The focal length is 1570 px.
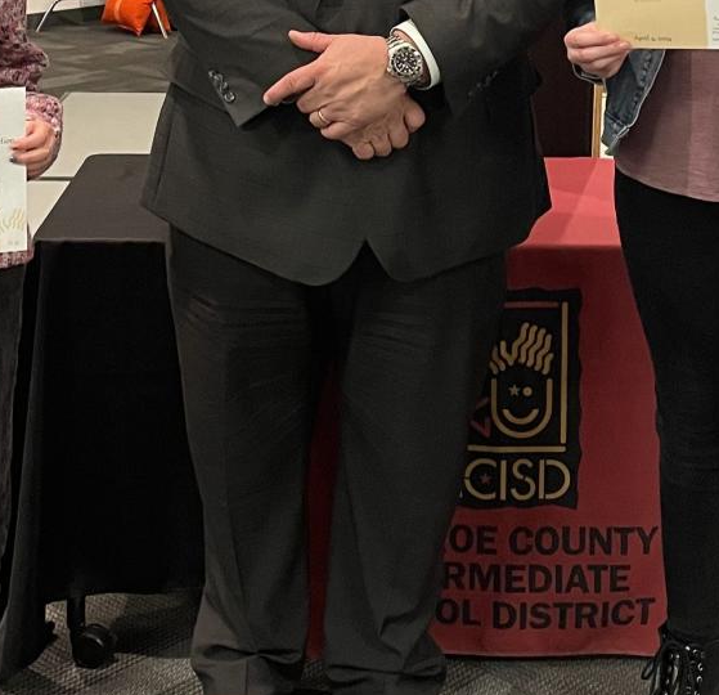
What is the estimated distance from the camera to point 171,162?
199cm

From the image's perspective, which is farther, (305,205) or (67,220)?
(67,220)

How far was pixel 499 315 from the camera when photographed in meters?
2.14

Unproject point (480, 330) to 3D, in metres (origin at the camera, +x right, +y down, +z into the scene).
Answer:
(0.16, -0.02, 2.04)

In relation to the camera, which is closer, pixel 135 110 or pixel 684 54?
pixel 684 54

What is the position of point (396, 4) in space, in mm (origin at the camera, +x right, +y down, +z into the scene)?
(44, -408, 1847)

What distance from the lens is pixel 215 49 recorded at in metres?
1.85

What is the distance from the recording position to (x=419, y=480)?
2.08 meters

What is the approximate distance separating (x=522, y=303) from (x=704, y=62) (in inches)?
23.3

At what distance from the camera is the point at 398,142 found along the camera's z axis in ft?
6.13

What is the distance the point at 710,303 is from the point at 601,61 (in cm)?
32

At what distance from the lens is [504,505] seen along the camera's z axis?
95.0 inches

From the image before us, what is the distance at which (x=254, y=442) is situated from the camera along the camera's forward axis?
82.6 inches

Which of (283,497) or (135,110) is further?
(135,110)

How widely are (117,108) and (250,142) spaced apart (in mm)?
2411

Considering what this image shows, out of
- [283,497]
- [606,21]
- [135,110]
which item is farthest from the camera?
[135,110]

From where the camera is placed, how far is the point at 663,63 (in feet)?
5.99

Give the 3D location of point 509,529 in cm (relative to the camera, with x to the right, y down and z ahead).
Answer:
(23, 27, 243)

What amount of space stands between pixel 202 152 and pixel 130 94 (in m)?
2.61

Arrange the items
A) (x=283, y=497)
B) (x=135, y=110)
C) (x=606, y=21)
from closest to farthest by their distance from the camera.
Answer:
(x=606, y=21)
(x=283, y=497)
(x=135, y=110)

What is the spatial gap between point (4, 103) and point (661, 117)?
76 centimetres

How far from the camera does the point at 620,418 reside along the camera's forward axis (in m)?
2.38

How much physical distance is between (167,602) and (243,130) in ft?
3.46
